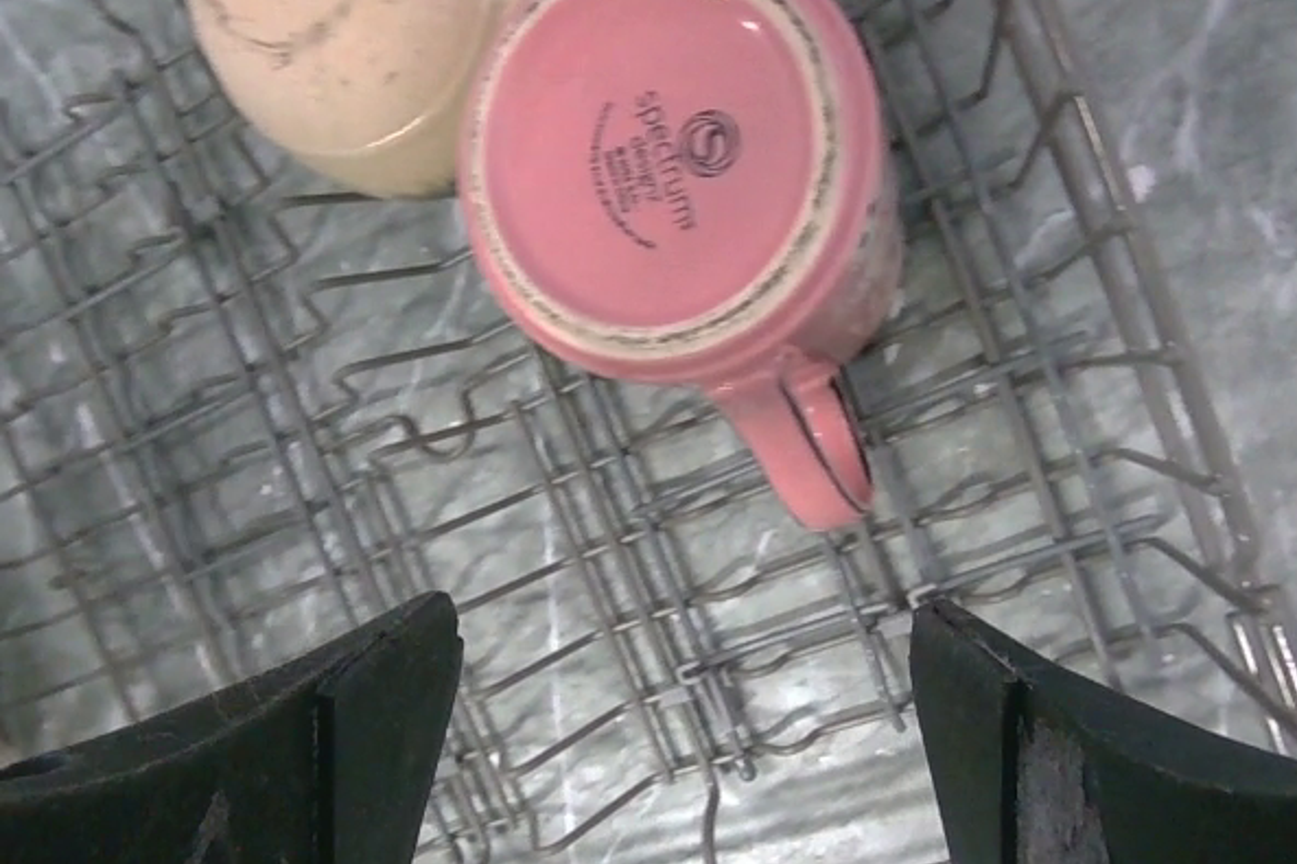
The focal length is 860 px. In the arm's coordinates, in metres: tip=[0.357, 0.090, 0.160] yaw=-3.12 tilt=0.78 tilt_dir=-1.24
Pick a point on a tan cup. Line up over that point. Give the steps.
Tan cup: at (353, 79)
Spot straight below the gripper: (792, 535)
Offset right in the image ~ -0.108 m
Offset up in the image ~ 0.113 m
Image right, in the arm's axes = (cos(yaw), sin(yaw)) = (cos(-3.12), sin(-3.12)) = (-1.000, -0.022)
Image up, in the arm's axes = (-sin(yaw), cos(yaw)) = (0.022, -1.000)
Move = offset right * image right + offset up * image up = -0.108 * (-1.000, -0.022) + 0.113 * (0.022, -1.000) = (0.110, -0.111) m
Target = tip + move = (0.357, 0.090) + (0.110, -0.111) = (0.467, -0.021) m
Length of the move = sqrt(0.110**2 + (-0.111)**2) = 0.156 m
Lined up to begin with (within 0.02 m)? 0.156 >= 0.02, so no
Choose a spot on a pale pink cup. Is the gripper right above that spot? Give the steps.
Pale pink cup: at (679, 191)
Spot straight below the gripper: (792, 535)
Offset right in the image ~ -0.009 m
Offset up in the image ~ 0.073 m
Image right, in the arm's axes = (cos(yaw), sin(yaw)) = (cos(-3.12), sin(-3.12)) = (-1.000, -0.022)
Image up, in the arm's axes = (-sin(yaw), cos(yaw)) = (0.022, -1.000)
Move = offset right * image right + offset up * image up = -0.009 * (-1.000, -0.022) + 0.073 * (0.022, -1.000) = (0.011, -0.073) m
Target = tip + move = (0.357, 0.090) + (0.011, -0.073) = (0.368, 0.017) m
Length of the move = sqrt(0.011**2 + (-0.073)**2) = 0.074 m
Lined up (within 0.02 m)? 0.074 >= 0.02, so no
